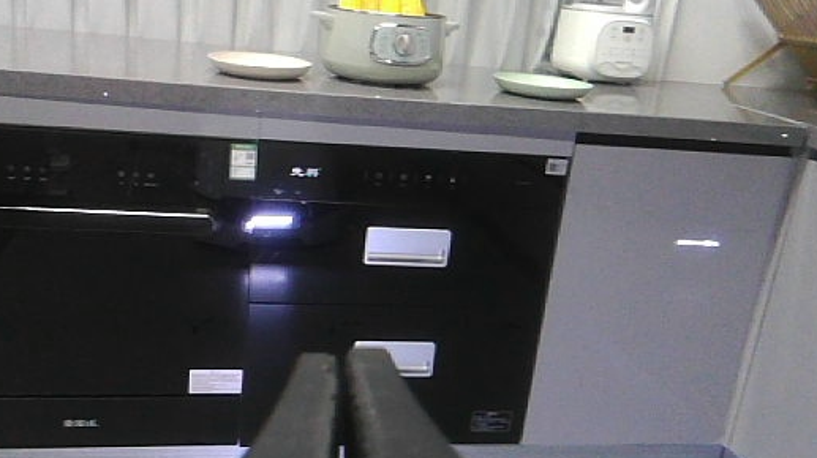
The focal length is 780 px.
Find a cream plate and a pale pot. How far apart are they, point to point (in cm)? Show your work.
Cream plate: pixel (261, 63), depth ≈ 151.7 cm
Pale pot: pixel (386, 46), depth ≈ 143.7 cm
Difference across the image ≈ 23.8 cm
Depth difference = 151.7 − 143.7 = 8.0 cm
Total distance = √(difference across the image² + depth difference²) = √(23.8² + 8.0²) = 25.1 cm
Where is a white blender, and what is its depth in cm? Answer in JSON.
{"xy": [606, 5], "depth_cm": 189.1}
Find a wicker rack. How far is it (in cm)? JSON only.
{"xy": [813, 27], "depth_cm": 195.5}
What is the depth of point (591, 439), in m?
1.65
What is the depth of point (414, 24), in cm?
144.1
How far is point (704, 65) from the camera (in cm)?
214.2
